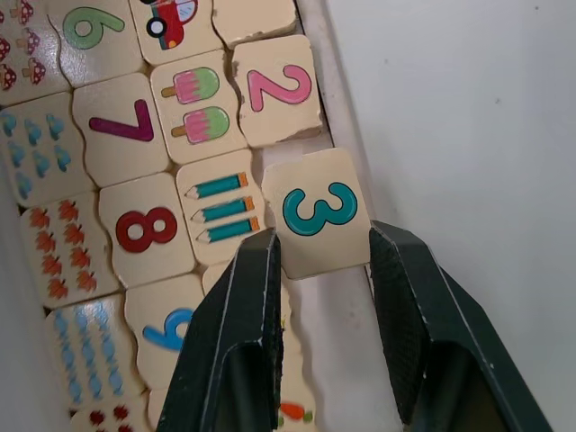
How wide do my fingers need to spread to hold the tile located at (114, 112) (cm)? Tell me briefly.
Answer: Close to 2.6cm.
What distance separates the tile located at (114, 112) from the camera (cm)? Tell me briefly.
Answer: Looks like 12.3cm.
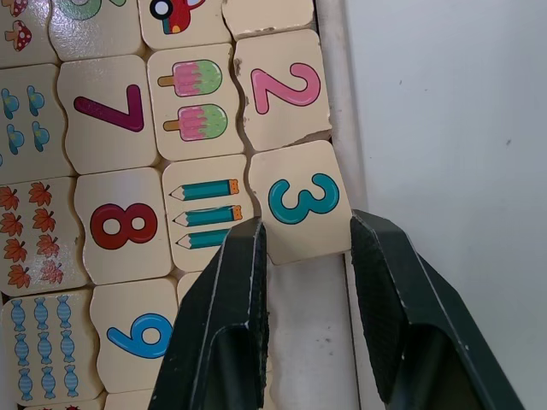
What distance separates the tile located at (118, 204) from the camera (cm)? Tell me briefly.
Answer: Looks like 10.8cm.
